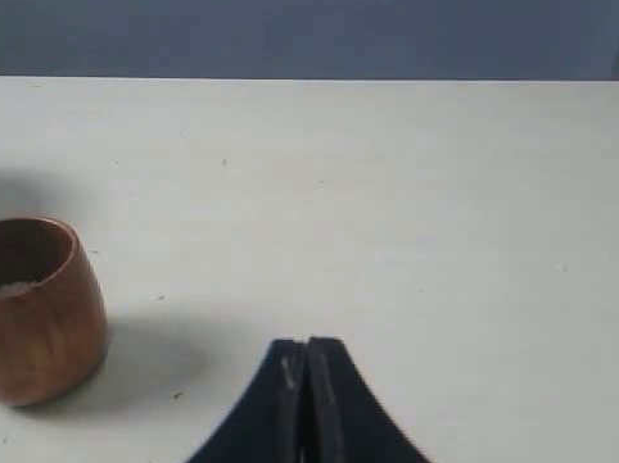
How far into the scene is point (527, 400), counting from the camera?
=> 32.8 cm
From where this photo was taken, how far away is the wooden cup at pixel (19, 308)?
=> 28.2 cm
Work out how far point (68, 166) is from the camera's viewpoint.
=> 52.0 cm
